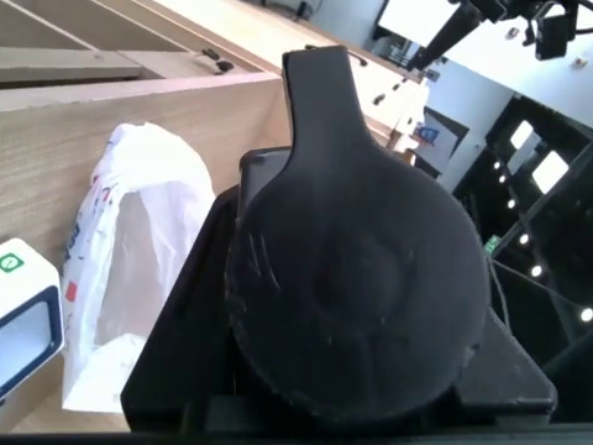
For this image, determine the depth of the bag at (143, 247). (Unit: centimetres) Round it.
49 centimeters
The spot at (57, 203) is how far from the camera, in centimetres? Round it.
37 centimeters
Work out how far the spot at (29, 265) is from the camera's viewpoint. (Unit: centimetres) Round it.
32 centimeters
Find which of the spot at (71, 145) and the spot at (11, 403) lies farther from the camera.
The spot at (11, 403)
Determine whether the spot at (117, 357) is positioned at a distance of less than 80 centimeters from the camera. (yes/no)
Yes
